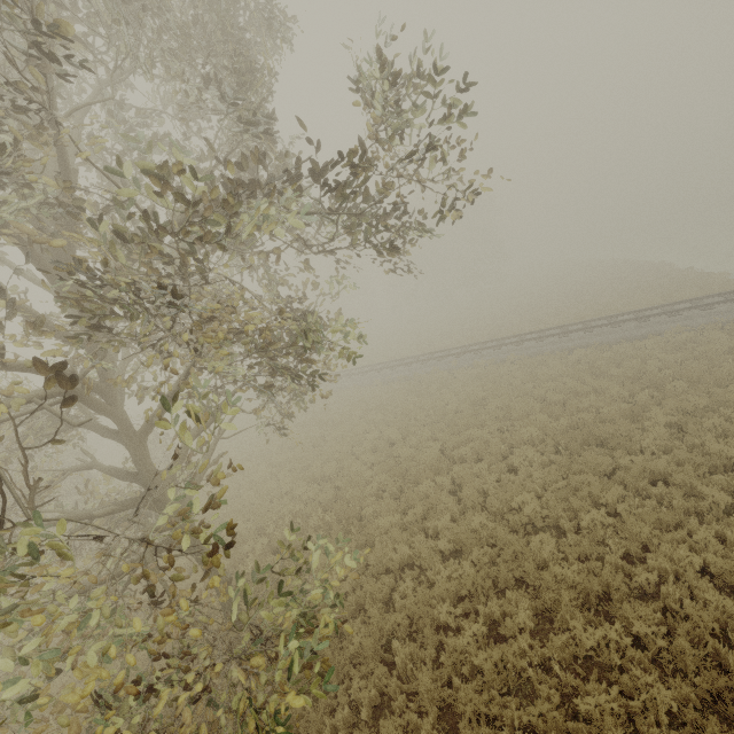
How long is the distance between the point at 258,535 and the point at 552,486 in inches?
377

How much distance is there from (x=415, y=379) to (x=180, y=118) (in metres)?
18.5

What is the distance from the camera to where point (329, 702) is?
257 inches

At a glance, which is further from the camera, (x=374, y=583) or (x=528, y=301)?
(x=528, y=301)

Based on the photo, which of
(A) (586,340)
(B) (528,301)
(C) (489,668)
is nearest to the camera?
(C) (489,668)

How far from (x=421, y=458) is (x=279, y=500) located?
19.5 ft

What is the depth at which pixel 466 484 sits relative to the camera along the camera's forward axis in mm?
11352

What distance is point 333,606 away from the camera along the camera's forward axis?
6352 millimetres

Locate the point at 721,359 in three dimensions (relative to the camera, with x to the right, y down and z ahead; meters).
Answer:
(12.64, -0.27, 13.07)

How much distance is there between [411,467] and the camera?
1298 cm

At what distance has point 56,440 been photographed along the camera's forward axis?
3730 millimetres

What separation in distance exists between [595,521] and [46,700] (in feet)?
29.9

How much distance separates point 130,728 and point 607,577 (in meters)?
7.70

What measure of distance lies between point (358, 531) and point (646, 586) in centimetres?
642

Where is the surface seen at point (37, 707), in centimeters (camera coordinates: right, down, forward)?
(-273, 281, 304)

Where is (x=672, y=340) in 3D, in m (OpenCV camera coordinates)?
(13.43, -1.18, 16.12)

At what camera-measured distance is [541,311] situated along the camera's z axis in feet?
97.5

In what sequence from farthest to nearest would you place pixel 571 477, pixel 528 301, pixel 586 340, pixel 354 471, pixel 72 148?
pixel 528 301
pixel 586 340
pixel 354 471
pixel 571 477
pixel 72 148

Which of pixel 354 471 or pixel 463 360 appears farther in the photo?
pixel 463 360

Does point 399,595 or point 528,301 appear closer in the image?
point 399,595
